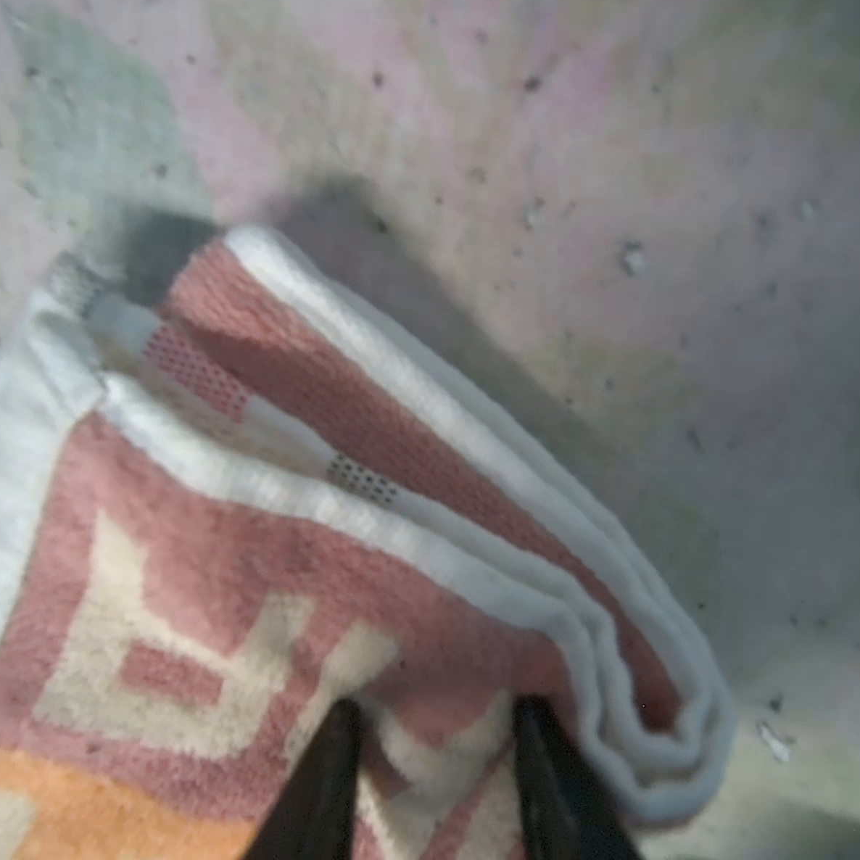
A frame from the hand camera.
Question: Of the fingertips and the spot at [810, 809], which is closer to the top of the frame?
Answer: the fingertips

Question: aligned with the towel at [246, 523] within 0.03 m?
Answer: no

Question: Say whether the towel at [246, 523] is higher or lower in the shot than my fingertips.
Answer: higher

